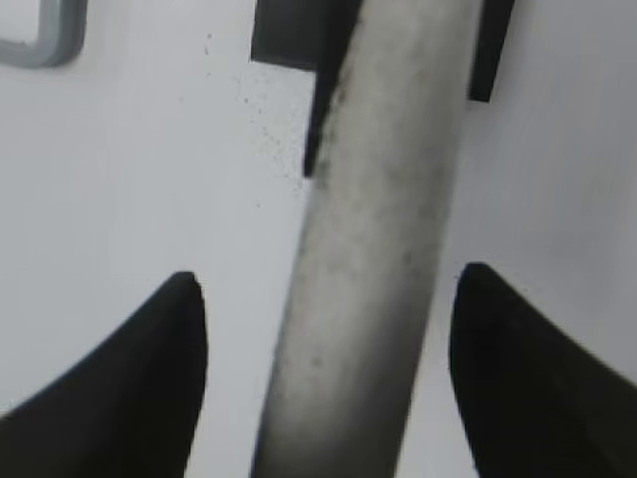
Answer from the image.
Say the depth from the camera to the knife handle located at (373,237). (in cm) 7.2 centimetres
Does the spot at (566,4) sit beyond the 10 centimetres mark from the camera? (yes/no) yes
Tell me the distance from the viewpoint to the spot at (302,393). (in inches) 3.1 inches
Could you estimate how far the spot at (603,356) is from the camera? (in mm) 239 millimetres
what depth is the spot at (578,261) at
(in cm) 22.5 centimetres
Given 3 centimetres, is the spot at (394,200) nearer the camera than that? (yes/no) no
